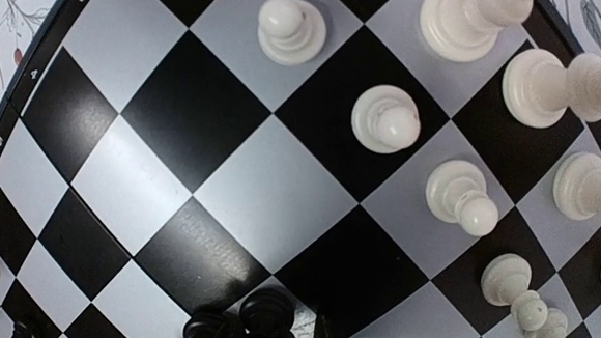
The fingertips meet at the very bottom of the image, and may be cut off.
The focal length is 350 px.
Whether the chessboard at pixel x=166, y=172 is to the gripper's right. Answer yes or no. no
Vertically, in the gripper's view, how far is the chessboard from the jaws' center line? [centimetres] Answer in a sentence. It's 4.2 cm up.
find the forward offset of the chessboard from the fingertips along the approach axis
[centimetres] Tell me briefly. Roughly 2.2 cm.
Where's the stray black pawn at pixel x=26, y=337 relative to you, gripper frame, all three ways? [centimetres] Answer in a sentence. You'd move 11.0 cm to the left, 3.5 cm down and 0.8 cm forward.
